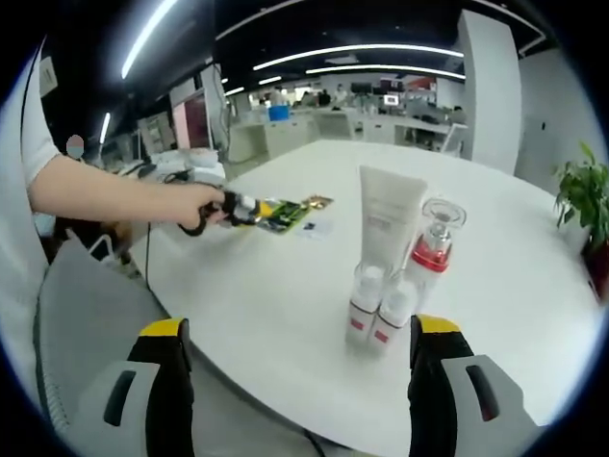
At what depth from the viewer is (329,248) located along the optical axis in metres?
0.370

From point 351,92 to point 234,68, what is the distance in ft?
9.783

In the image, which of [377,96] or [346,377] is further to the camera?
[377,96]

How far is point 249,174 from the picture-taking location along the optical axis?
78.2 cm

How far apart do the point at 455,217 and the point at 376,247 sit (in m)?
0.080

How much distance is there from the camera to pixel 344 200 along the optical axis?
0.511m

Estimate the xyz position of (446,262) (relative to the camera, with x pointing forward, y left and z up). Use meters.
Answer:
(0.143, -0.123, -0.029)

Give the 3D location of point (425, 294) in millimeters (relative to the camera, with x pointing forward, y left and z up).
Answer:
(163, -116, -63)

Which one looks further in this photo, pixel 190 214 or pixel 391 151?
pixel 391 151

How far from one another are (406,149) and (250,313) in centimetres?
104.0

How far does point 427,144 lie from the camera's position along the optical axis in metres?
2.606

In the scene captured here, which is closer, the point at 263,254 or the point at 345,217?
the point at 263,254

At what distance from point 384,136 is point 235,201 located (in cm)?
226.9

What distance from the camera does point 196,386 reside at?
0.174 m

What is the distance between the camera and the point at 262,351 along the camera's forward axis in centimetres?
21.9

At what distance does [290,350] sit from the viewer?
0.718ft

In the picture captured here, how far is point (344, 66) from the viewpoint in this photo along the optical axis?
3.695 metres

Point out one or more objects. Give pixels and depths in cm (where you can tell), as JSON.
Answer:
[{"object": "white tube", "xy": [390, 215], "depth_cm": 16.3}, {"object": "red collar", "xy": [433, 243], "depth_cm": 14.7}, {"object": "grey chair", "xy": [82, 316]}, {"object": "pack", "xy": [284, 214], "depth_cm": 48.6}, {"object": "potted plant", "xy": [580, 195]}]
